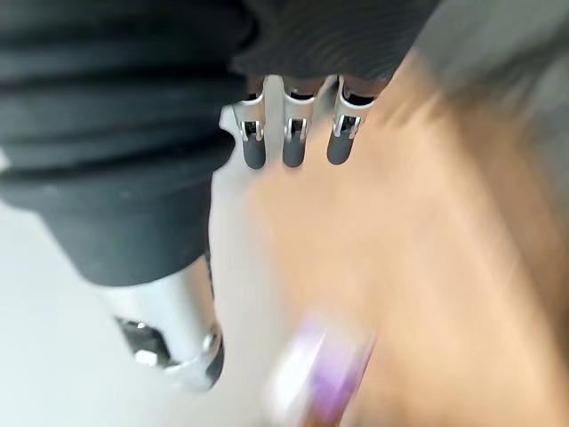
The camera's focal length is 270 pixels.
Give me the depth of point x=220, y=370.
10.0 centimeters
Measure point x=135, y=251 to point x=124, y=130, straight line.
2.7 centimeters
what is distance between point x=136, y=310 and point x=220, y=370
4.5 centimeters
distance camera point x=135, y=251
6.2 centimeters
Which of the two, point x=297, y=143 or point x=124, y=130, is further from the camera?
Point x=297, y=143
Checking: how far is point x=136, y=310 from my camera right now?
7.3 centimeters
How far from the camera would you say point x=164, y=279 is?
6.9 centimeters
How far away from the viewer does point x=348, y=16 sit?
5.6 centimeters
